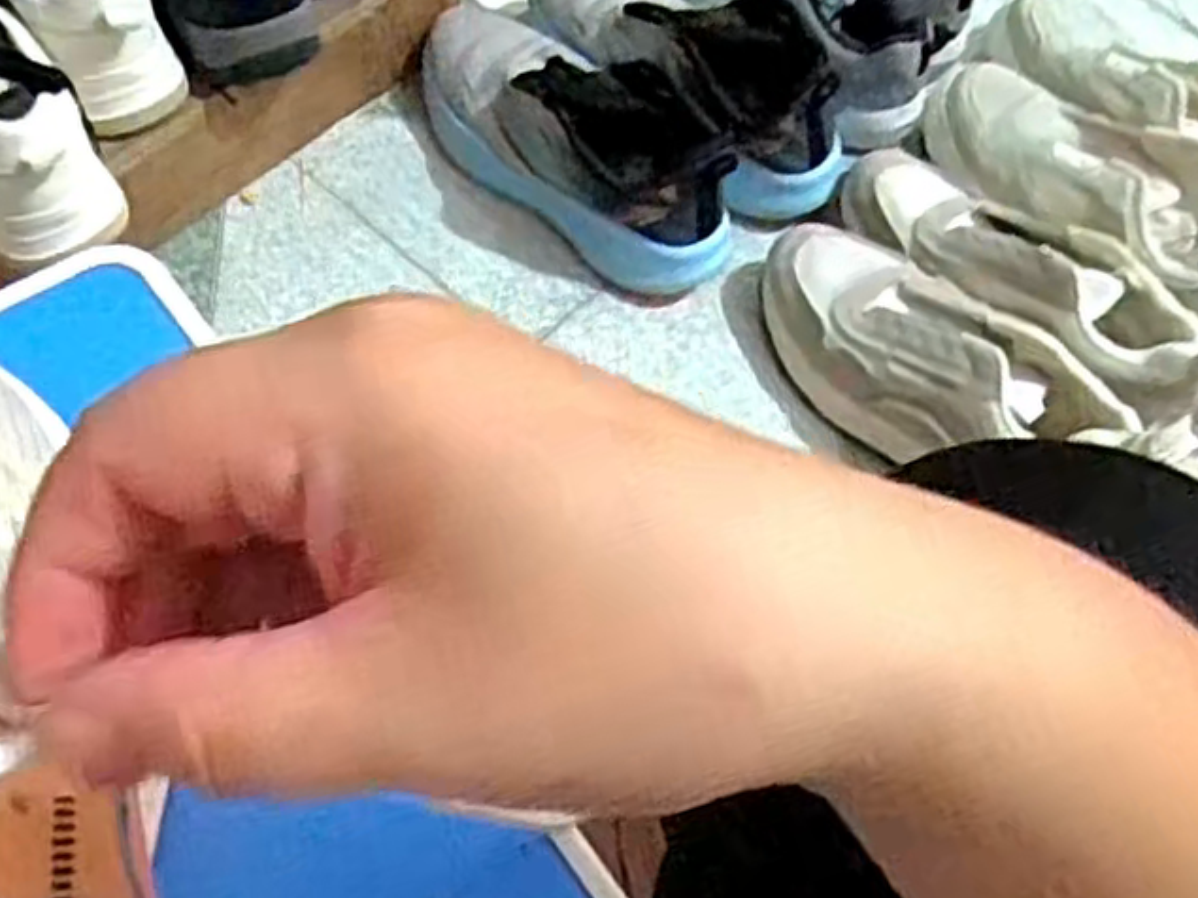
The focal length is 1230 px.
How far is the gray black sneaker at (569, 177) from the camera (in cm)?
89.6
